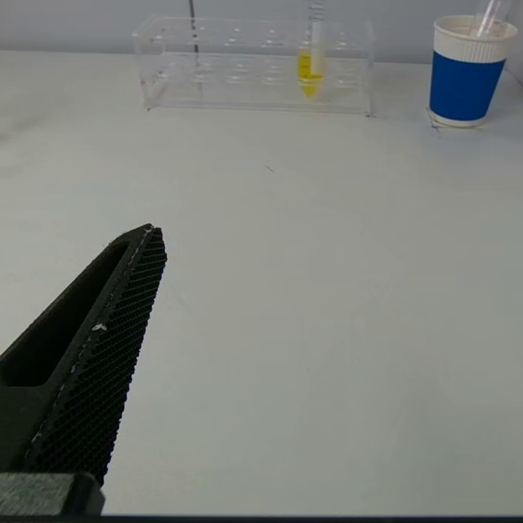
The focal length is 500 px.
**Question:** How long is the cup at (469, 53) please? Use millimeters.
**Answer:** Looks like 110 millimeters.

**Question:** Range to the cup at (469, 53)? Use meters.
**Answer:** It's roughly 0.448 meters from the lens.

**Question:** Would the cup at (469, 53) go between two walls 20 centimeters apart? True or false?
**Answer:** true

